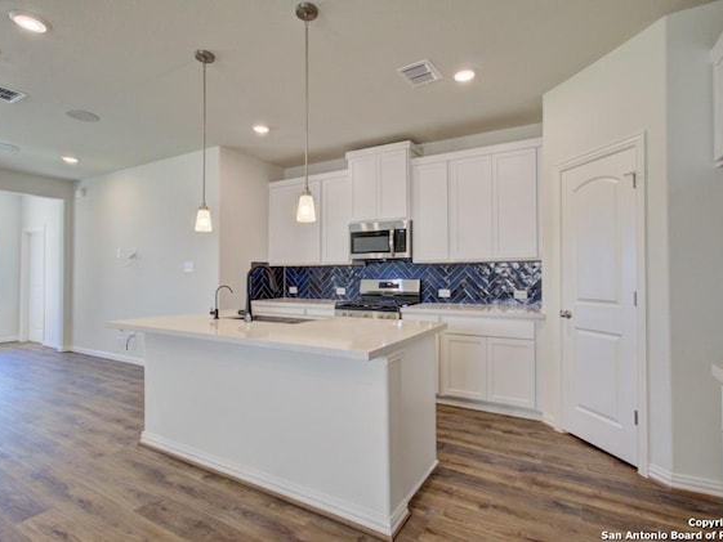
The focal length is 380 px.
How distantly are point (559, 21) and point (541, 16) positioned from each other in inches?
5.3

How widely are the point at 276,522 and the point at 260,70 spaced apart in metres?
2.82

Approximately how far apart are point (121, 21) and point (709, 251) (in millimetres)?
3512

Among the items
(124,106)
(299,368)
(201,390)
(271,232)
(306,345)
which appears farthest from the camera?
(271,232)

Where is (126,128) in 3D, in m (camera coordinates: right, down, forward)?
(-2.33, -1.42, 3.81)

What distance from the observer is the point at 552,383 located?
3011 mm

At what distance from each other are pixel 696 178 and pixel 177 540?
3229mm

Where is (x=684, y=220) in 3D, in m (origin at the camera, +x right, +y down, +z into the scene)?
(1.80, -0.28, 2.13)

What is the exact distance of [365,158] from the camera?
13.7 feet

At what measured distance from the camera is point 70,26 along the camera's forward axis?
2232 mm

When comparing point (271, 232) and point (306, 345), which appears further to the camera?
point (271, 232)

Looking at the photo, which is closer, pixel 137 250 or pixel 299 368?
pixel 299 368

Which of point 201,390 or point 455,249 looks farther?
point 455,249

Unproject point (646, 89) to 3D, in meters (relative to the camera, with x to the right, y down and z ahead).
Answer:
(1.70, -1.09, 2.29)

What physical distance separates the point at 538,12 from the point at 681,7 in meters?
0.77

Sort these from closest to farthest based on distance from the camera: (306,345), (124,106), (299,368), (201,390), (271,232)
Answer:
(306,345) → (299,368) → (201,390) → (124,106) → (271,232)

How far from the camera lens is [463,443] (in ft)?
9.06

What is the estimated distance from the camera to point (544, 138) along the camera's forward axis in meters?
3.12

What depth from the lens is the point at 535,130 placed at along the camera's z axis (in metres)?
3.72

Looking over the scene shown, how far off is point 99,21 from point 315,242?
9.38 ft

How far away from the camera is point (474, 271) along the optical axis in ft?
12.9

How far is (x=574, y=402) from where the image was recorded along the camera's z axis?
282cm

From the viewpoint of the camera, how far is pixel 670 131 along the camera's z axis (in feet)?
7.08
